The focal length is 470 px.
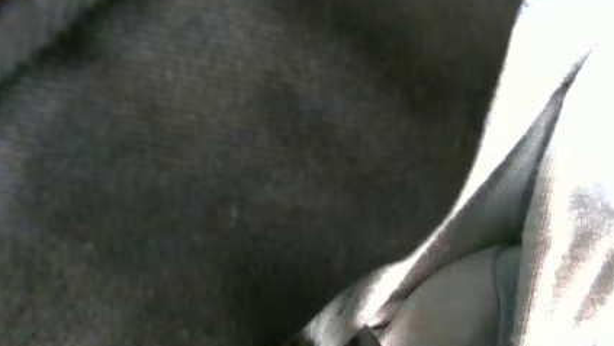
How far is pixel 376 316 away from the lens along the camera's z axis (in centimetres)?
10.6

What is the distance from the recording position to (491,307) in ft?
0.35

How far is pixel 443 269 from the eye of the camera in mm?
109

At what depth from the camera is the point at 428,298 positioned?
0.352 feet
